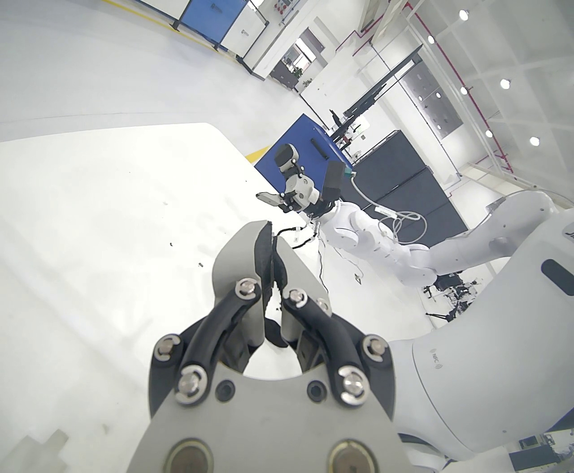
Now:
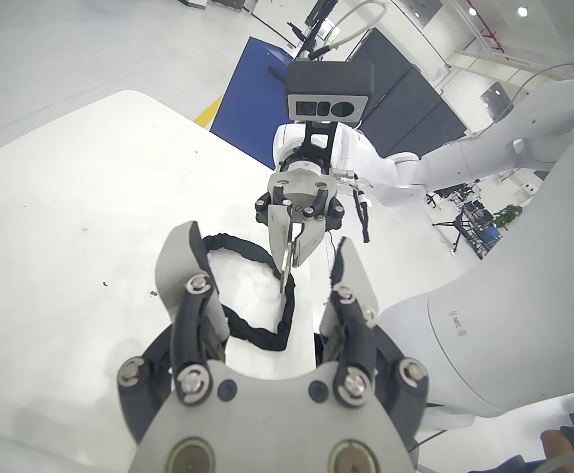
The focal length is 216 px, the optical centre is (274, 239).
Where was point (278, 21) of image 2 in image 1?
[319, 106]
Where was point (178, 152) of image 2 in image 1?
[234, 176]
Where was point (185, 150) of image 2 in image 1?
[239, 177]
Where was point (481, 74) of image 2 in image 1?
[489, 187]
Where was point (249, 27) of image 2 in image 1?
[295, 104]
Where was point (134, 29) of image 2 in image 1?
[206, 79]
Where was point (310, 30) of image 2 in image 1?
[346, 120]
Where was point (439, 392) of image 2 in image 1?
[416, 420]
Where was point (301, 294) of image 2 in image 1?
hidden
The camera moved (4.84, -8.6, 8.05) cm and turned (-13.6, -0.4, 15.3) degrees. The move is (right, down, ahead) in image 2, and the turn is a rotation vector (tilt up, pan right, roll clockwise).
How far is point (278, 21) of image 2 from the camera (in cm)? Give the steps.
In image 1: (319, 106)
Lens distortion: too large to triangulate
Estimated depth ~ 523.1 cm
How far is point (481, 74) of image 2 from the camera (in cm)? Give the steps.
In image 1: (489, 187)
Lens distortion: too large to triangulate
Estimated depth ~ 486.8 cm
